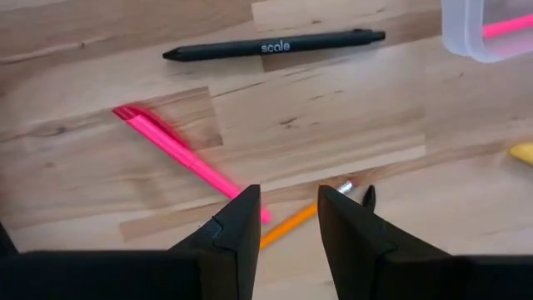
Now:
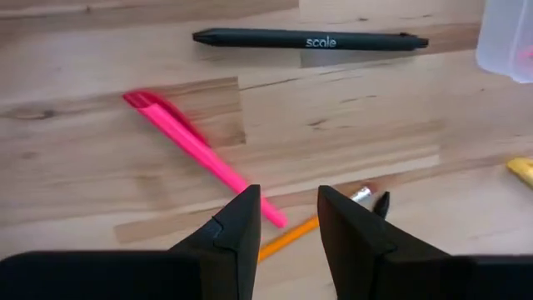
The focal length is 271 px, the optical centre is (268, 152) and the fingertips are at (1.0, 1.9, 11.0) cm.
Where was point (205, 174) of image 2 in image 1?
[189, 174]
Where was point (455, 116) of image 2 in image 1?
[434, 104]
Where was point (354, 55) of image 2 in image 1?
[313, 55]
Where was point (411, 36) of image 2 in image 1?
[366, 30]
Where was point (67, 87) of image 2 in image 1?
[72, 108]
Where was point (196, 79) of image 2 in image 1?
[173, 91]
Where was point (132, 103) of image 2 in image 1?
[122, 116]
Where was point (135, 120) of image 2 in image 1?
[126, 130]
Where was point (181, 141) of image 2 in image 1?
[164, 146]
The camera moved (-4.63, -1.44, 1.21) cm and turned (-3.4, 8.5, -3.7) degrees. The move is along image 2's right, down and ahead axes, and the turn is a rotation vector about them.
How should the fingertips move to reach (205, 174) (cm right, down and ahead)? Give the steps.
Match in image 1: (189, 174)
Lens distortion: small
Without the rotation = (189, 174) rotated by (3.4, -8.5, 3.7) degrees = (143, 152)
Disparity in x = 143 - 205 = -62 px
Pixels from centre = 143 - 268 = -125 px
Depth = (focal length * move right - pixels from centre * move ahead) / disparity = (271 * (-4.63) - (-125) * 1.21) / (-62) = (-1254.73 - (-151.25)) / (-62) = -1103.48 / (-62) = 17.8 cm
Right of the camera = (x - centre x) * depth / focal length = (205 - 268) * 17.8 / 271 = -4.1 cm
Down from the camera = (y - centre y) * depth / focal length = (174 - 152) * 17.8 / 271 = 1.4 cm
Offset = (right, down, depth) - fingertips = (-4.1, 1.4, 17.8) - (1.0, 1.9, 11.0) = (-5.1, -0.5, 6.8) cm
If I closed now, would that point be between the fingertips? no
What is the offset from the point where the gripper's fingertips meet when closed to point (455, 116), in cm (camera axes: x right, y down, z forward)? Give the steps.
Match in image 1: (434, 104)
Lens distortion: small
Without the rotation = (434, 104) rotated by (3.4, -8.5, 3.7) degrees = (387, 100)
Disparity in x = 387 - 455 = -68 px
Pixels from centre = 387 - 268 = 119 px
Depth = (focal length * move right - pixels from centre * move ahead) / disparity = (271 * (-4.63) - 119 * 1.21) / (-68) = (-1254.73 - 143.99) / (-68) = -1398.72 / (-68) = 20.6 cm
Right of the camera: about 14.4 cm
Down from the camera: about -2.8 cm
Offset = (right, down, depth) - fingertips = (14.4, -2.8, 20.6) - (1.0, 1.9, 11.0) = (13.4, -4.7, 9.6) cm
If I closed now, would that point be between the fingertips? no
